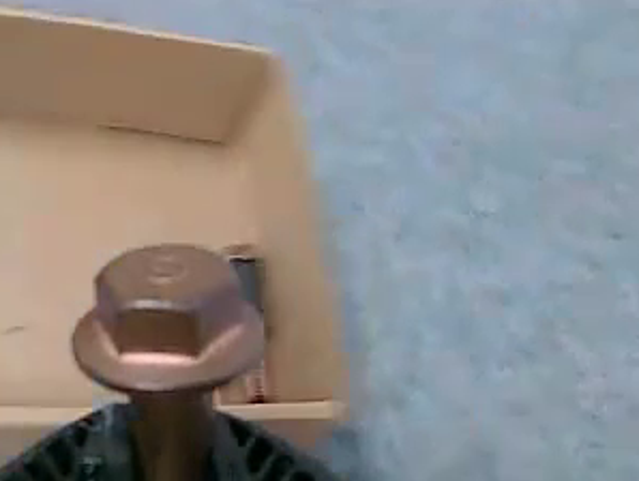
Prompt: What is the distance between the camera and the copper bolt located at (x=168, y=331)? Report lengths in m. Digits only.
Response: 0.111

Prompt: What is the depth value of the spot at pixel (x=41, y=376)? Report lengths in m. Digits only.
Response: 0.410

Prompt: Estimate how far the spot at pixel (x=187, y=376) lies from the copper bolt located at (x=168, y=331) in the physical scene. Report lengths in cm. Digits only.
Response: 0.6

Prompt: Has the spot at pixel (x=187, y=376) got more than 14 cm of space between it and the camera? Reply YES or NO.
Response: NO

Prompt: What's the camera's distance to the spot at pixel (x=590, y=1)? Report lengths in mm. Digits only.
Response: 718

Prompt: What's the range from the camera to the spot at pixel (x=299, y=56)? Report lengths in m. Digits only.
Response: 0.594

